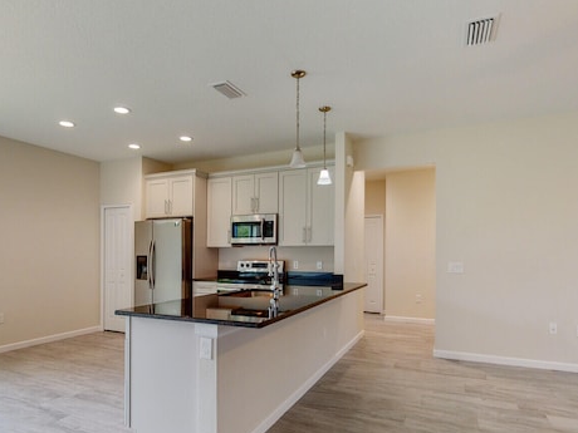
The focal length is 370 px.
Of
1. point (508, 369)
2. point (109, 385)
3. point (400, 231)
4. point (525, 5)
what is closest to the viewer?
point (525, 5)

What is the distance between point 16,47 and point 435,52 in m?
3.02

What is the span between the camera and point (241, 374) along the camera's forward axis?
2.37 m

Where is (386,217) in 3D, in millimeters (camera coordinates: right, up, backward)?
(1794, -30, -6987)

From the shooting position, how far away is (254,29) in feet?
8.07

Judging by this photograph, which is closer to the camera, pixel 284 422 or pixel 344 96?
pixel 284 422

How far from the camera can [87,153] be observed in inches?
221

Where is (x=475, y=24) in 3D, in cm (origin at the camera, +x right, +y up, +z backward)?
(118, 122, -245)

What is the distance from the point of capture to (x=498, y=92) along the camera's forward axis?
3.56 m

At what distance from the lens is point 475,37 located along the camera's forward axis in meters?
2.59

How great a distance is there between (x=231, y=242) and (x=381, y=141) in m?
2.56

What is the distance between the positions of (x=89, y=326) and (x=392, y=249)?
17.6ft

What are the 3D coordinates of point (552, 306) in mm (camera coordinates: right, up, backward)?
(2850, -988, -4133)

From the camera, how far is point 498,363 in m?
4.28

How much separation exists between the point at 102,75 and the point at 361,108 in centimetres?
247

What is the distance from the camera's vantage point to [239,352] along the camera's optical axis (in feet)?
7.69

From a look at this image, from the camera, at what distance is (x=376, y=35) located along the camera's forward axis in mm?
2567

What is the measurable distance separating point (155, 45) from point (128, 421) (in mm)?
2592

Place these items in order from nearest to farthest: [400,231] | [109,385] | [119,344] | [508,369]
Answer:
[109,385] < [508,369] < [119,344] < [400,231]

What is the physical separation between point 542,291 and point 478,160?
1.63 m

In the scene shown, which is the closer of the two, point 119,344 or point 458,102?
point 458,102

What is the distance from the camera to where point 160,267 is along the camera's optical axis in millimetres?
5451
